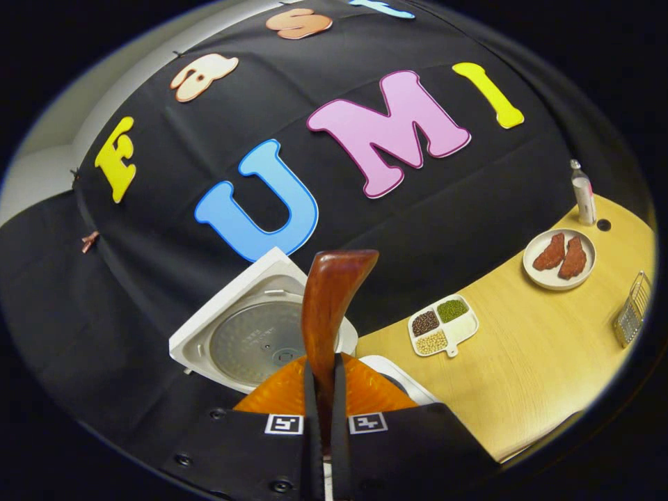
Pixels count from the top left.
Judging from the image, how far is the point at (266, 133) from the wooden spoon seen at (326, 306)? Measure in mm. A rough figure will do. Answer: My estimate is 558 millimetres.
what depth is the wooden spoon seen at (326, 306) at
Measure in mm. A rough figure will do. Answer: Roughly 99 millimetres.
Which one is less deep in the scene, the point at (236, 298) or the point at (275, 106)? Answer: The point at (236, 298), I think.
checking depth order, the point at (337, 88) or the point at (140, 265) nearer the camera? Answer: I'd say the point at (337, 88).
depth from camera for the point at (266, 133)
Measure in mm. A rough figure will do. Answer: It's about 481 millimetres away.
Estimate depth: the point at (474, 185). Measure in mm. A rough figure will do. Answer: Estimated at 496 millimetres.
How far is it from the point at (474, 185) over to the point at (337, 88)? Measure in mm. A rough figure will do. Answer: Estimated: 461 millimetres.
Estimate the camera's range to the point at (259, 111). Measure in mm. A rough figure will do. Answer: 456 millimetres, roughly.
